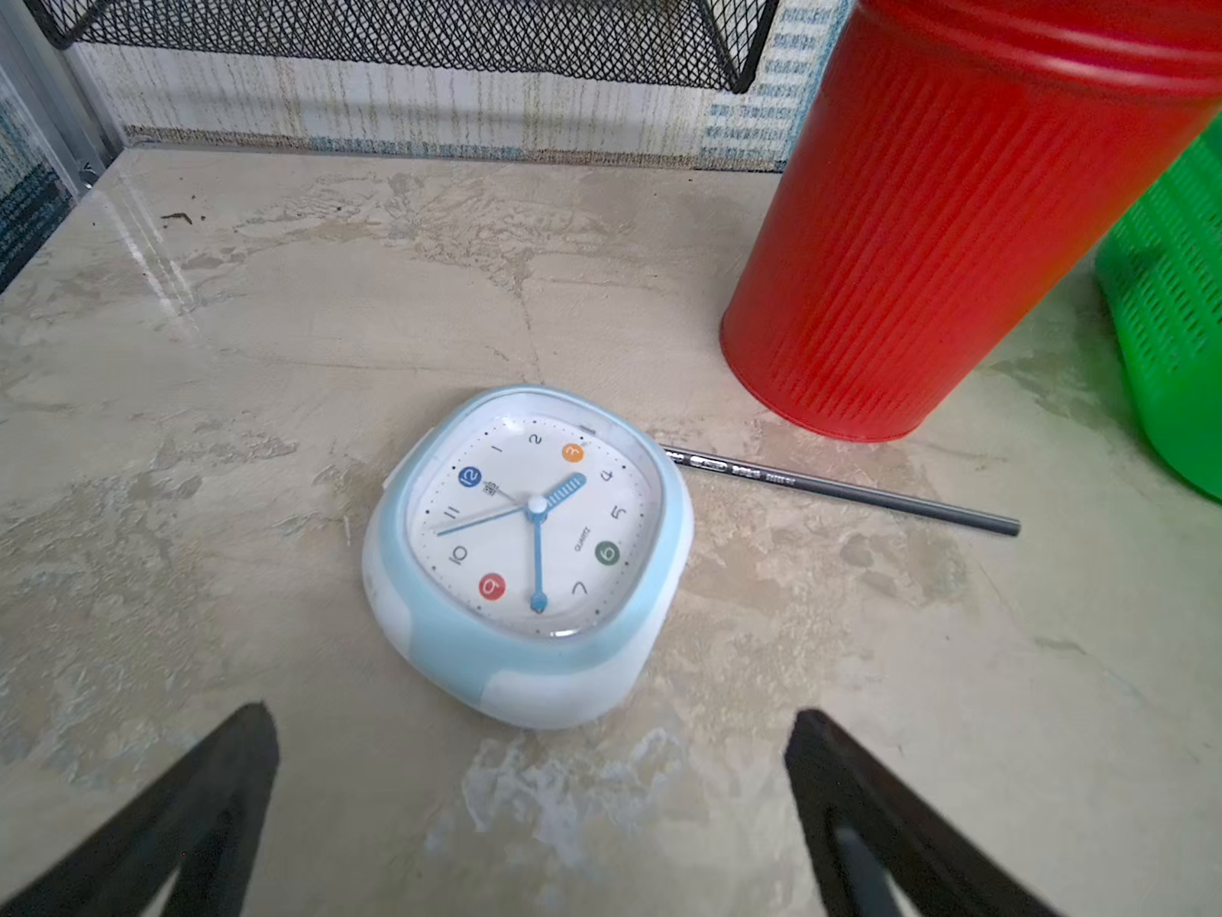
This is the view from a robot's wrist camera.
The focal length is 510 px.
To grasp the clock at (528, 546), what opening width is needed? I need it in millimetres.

Roughly 89 mm

